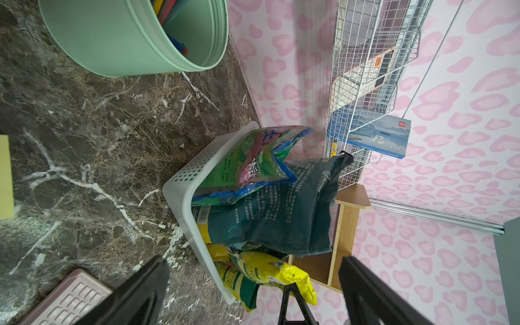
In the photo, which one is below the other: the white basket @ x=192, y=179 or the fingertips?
The fingertips.

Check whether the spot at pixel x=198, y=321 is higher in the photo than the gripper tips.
No.

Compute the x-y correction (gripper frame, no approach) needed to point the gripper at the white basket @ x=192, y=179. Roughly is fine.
10 cm to the left, 6 cm down.

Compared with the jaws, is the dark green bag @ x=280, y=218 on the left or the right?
Right.

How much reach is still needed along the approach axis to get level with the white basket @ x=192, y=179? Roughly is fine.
Roughly 18 cm.

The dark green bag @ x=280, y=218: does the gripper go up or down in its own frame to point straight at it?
Down.

